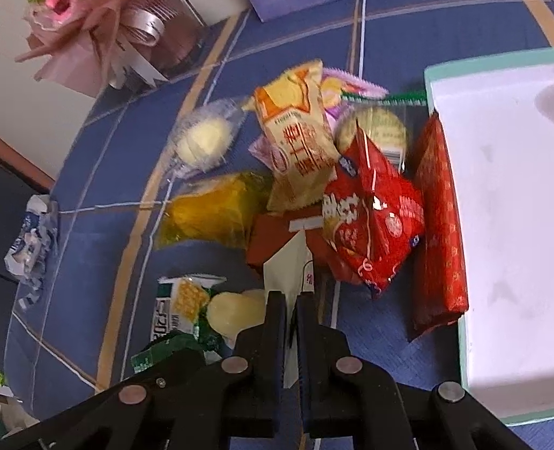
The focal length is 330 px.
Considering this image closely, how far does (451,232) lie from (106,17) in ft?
1.379

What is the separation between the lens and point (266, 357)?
0.084m

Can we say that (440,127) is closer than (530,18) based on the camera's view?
Yes

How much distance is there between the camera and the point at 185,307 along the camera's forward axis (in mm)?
231

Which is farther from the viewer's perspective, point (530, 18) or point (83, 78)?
point (83, 78)

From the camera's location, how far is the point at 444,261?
0.447ft

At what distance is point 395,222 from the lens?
149 mm

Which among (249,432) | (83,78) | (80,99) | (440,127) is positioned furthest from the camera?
(80,99)

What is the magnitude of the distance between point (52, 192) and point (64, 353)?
39.7cm

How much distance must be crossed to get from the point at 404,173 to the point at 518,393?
0.156 m

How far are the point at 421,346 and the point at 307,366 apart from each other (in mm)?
120

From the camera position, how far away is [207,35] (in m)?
0.497

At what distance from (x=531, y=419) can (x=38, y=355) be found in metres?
0.558

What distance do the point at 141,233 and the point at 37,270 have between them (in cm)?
27.0

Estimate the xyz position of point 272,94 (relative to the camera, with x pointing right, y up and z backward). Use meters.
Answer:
(-0.003, 0.087, -0.207)

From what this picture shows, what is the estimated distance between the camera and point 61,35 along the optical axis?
12.13 inches

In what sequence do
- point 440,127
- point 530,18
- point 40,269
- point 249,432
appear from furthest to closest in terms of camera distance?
point 40,269 → point 530,18 → point 440,127 → point 249,432

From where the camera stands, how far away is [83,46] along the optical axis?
0.353 meters

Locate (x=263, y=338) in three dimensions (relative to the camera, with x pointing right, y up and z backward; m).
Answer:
(-0.004, -0.033, -0.092)

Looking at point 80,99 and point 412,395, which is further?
point 80,99

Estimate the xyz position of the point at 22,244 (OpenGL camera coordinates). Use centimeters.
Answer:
(-48.3, -4.1, -48.7)

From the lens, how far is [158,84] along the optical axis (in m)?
0.501

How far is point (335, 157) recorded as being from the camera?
7.70 inches
